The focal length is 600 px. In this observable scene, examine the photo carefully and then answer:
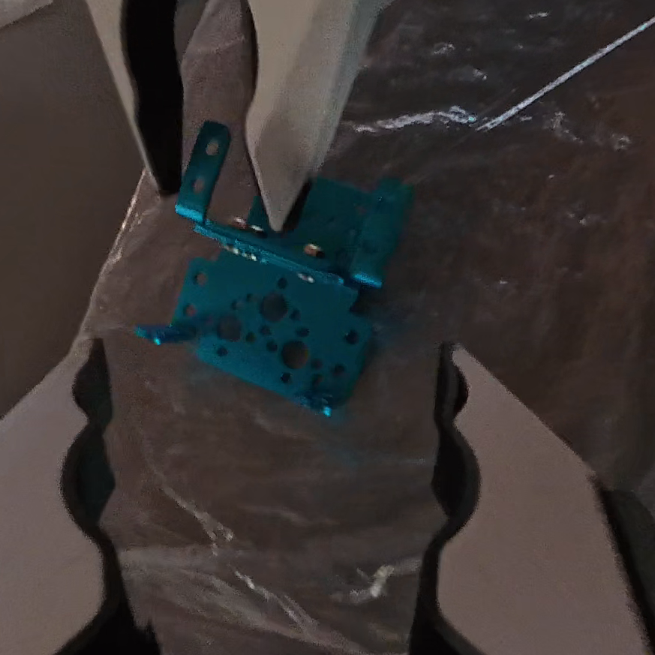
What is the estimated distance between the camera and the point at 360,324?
16.9 centimetres

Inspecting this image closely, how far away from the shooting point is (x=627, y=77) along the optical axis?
19.0 centimetres

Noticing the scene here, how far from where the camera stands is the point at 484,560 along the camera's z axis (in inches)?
3.03

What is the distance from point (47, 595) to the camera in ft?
0.219

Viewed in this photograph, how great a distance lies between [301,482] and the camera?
0.545 ft

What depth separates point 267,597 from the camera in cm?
15.7

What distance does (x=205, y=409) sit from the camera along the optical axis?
177mm

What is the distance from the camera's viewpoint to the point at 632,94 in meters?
0.188

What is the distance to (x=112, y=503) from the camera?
172mm
